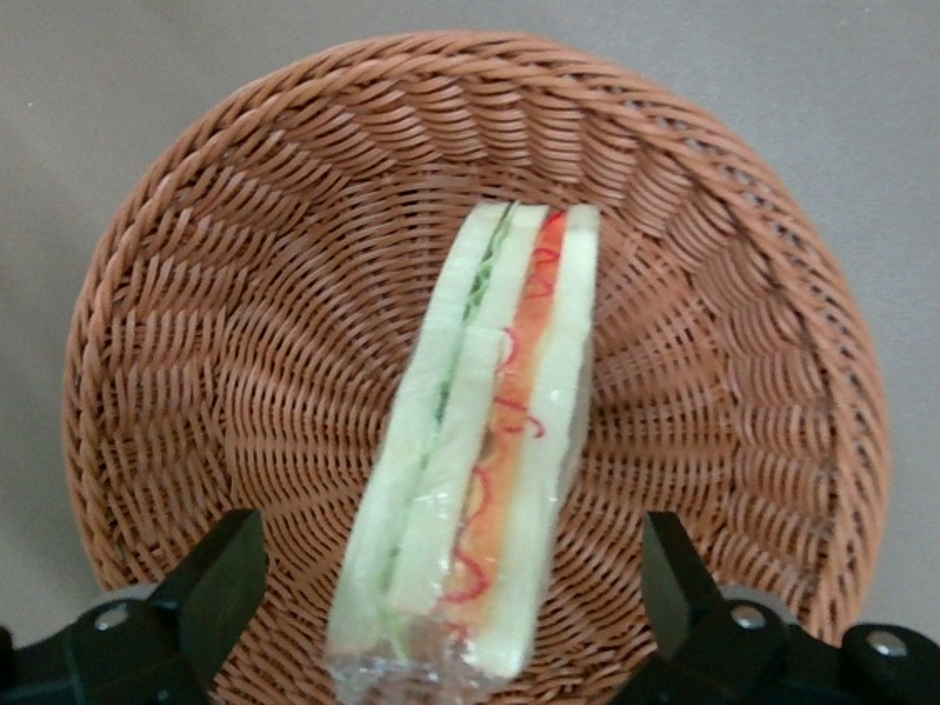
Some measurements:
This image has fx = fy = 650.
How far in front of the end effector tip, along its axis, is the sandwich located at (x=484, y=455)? That'd be 0.01 m.
